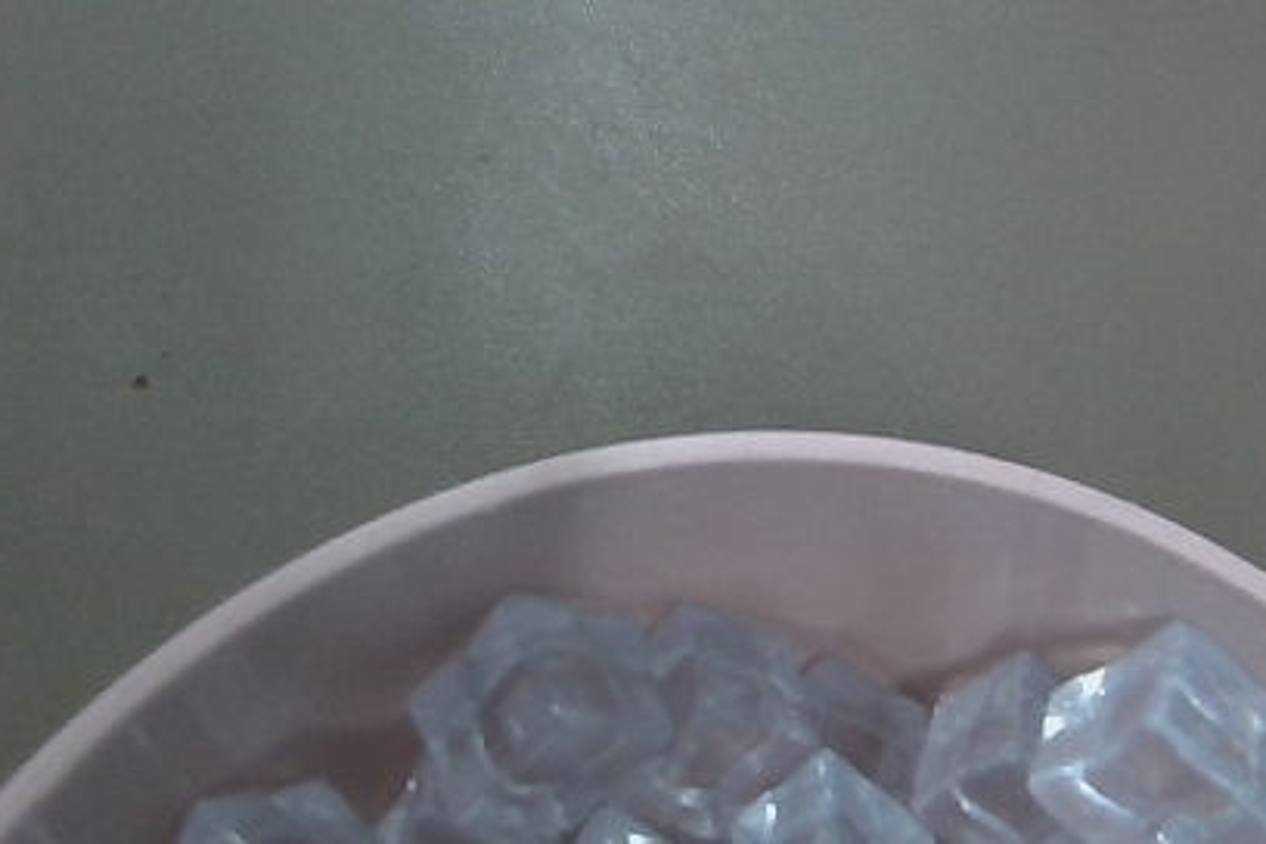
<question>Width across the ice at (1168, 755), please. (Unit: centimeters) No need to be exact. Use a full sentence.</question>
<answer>The estimated width of the ice at (1168, 755) is 3 centimetres.</answer>
